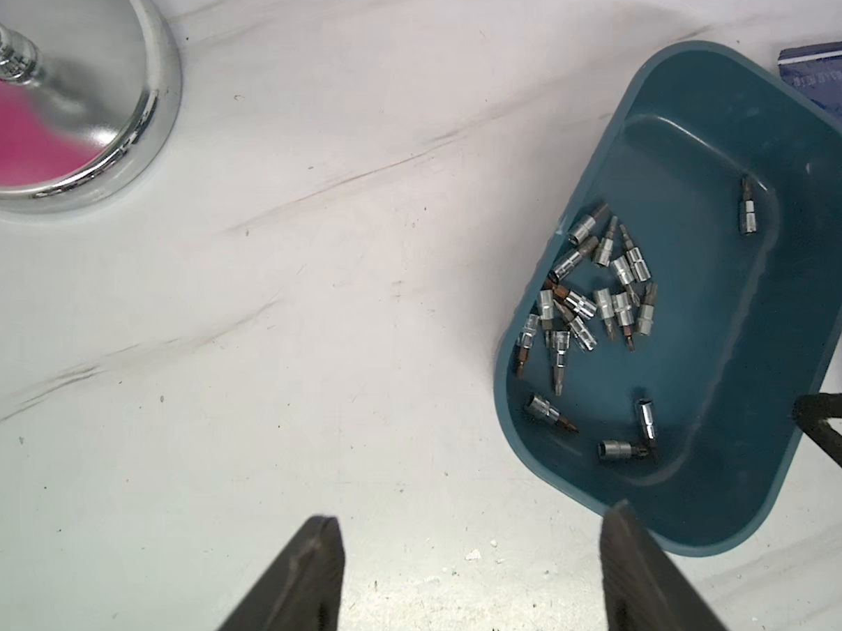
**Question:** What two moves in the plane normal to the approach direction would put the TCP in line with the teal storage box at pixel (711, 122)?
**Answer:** For a straight-on approach to the teal storage box at pixel (711, 122), shift the end effector 18 cm to the right and 2 cm up.

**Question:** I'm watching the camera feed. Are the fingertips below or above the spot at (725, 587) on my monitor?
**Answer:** In the 2D image, the fingertips are above the spot at (725, 587).

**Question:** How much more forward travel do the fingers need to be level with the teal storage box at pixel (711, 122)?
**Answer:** In the pointing direction, the distance still to close between the jaws and the teal storage box at pixel (711, 122) is 26 cm.

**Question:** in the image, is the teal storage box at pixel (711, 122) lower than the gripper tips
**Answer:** No.

